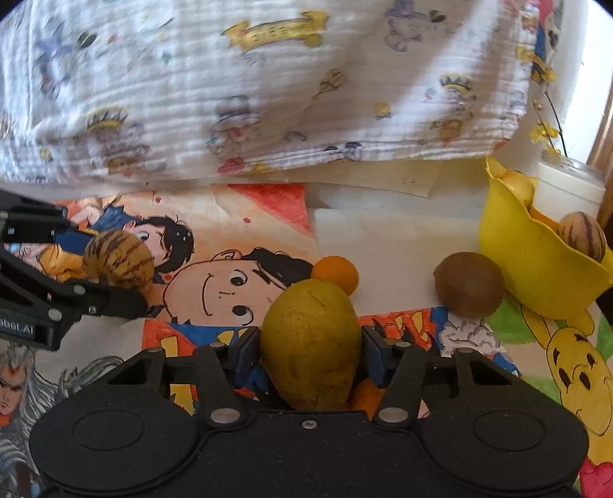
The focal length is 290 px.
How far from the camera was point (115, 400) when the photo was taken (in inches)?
2.02

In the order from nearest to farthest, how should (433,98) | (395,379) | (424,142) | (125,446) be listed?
1. (125,446)
2. (395,379)
3. (433,98)
4. (424,142)

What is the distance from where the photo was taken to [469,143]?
0.835 feet

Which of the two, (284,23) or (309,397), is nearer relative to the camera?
(309,397)

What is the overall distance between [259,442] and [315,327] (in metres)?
0.07

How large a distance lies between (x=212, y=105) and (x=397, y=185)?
216 mm

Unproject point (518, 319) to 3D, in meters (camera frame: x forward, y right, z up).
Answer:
(0.223, 0.204, -0.055)

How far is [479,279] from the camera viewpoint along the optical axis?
0.20 m

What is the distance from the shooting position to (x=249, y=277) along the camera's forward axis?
21.3 cm

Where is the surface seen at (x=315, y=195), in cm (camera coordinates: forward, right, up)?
(29.7, 0.7, 7.2)

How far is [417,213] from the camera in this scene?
1.085ft

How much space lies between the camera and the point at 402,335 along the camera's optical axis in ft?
0.64

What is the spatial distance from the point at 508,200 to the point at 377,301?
15.6 centimetres

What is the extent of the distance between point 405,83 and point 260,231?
0.19 meters

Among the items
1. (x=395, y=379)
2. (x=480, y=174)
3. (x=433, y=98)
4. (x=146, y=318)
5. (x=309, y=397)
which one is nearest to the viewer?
(x=395, y=379)

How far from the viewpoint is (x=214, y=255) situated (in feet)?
0.73

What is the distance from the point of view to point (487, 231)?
0.26 meters

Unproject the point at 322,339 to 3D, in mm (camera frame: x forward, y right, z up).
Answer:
(110, 5, -30)

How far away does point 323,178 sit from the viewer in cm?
28.0

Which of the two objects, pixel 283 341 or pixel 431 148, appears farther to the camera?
pixel 431 148

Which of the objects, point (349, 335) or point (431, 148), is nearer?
point (349, 335)

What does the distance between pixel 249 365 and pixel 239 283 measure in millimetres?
107

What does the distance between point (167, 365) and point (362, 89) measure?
24.1 centimetres
